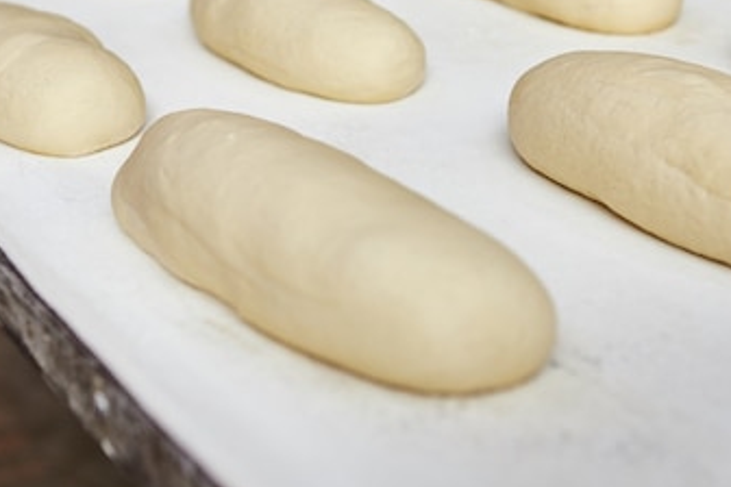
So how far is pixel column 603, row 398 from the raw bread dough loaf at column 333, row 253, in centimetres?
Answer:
14.8 centimetres
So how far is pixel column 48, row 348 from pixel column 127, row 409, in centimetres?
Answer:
6.9 centimetres
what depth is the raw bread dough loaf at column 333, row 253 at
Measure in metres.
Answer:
0.830 metres
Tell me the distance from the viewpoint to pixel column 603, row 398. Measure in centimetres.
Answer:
80.3 centimetres
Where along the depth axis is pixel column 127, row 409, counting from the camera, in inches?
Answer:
31.5 inches
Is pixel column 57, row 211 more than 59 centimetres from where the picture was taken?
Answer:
yes
